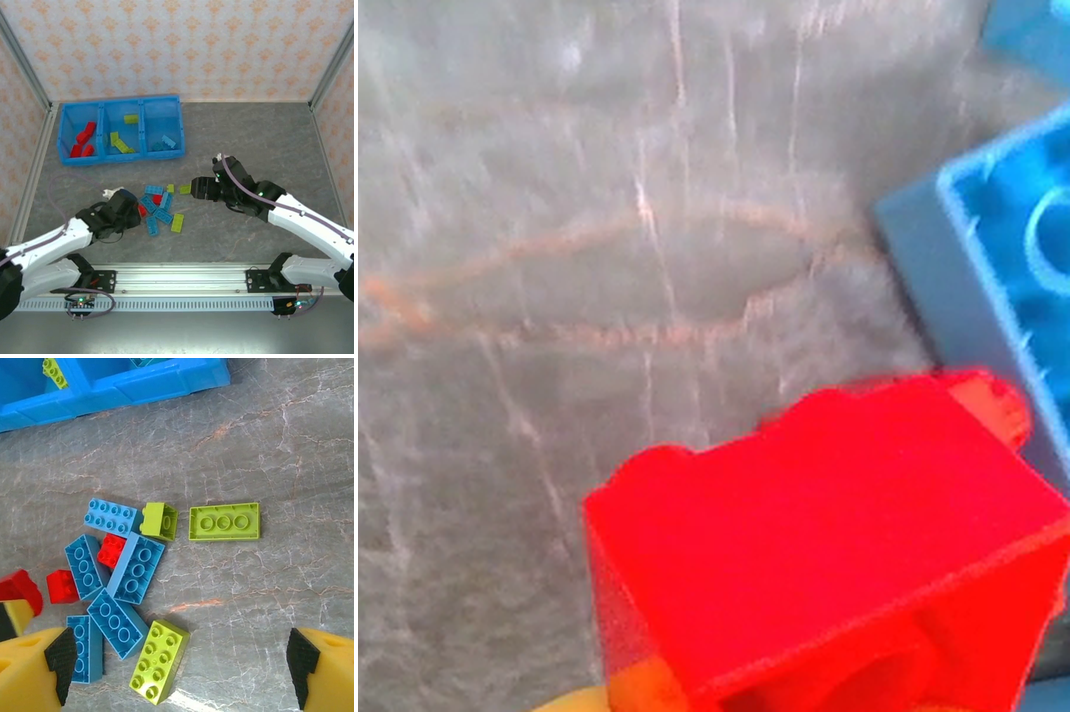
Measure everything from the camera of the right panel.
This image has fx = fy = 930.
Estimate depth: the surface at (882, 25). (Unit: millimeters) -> 139 mm
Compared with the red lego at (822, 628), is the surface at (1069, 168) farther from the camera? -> yes
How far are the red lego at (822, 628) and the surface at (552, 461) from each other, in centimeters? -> 7.1 cm
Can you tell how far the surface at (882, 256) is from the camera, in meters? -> 0.138 m
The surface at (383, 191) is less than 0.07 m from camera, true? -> no
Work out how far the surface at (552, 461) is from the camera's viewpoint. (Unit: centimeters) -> 12.3 cm
